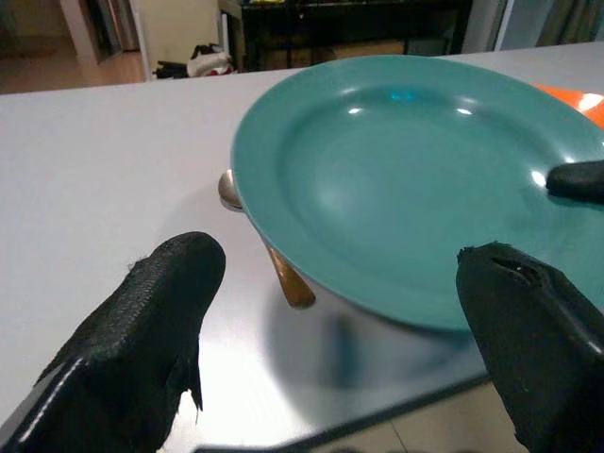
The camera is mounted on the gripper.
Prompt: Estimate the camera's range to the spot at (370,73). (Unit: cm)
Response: about 25 cm

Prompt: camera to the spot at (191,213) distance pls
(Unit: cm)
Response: about 33 cm

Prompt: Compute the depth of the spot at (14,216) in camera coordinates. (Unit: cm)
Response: about 33 cm

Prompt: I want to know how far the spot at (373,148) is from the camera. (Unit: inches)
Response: about 9 in

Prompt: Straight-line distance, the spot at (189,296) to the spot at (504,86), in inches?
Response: about 10 in

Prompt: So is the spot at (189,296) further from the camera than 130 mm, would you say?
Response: nope

